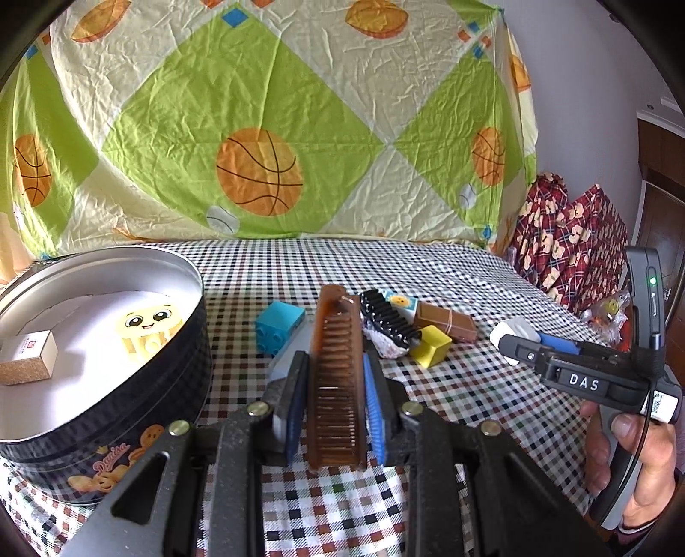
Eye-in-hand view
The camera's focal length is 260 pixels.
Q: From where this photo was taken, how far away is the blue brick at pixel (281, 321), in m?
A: 0.213
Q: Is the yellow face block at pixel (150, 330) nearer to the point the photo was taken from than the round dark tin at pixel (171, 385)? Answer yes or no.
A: no
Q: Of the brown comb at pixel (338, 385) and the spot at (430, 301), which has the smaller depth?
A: brown comb at pixel (338, 385)
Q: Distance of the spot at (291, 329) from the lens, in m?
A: 0.212
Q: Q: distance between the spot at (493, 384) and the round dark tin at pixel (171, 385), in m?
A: 0.264
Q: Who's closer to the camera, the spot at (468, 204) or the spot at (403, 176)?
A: spot at (403, 176)
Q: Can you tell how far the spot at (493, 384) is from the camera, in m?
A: 0.209
